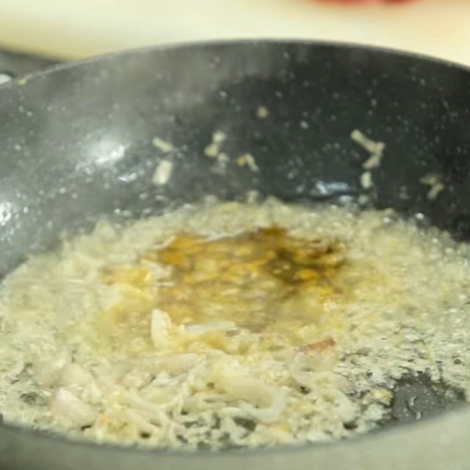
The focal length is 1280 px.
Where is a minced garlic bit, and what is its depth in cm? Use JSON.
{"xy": [368, 144], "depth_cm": 41.0}
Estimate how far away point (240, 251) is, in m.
0.390
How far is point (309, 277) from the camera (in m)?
0.378
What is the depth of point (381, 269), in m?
0.379
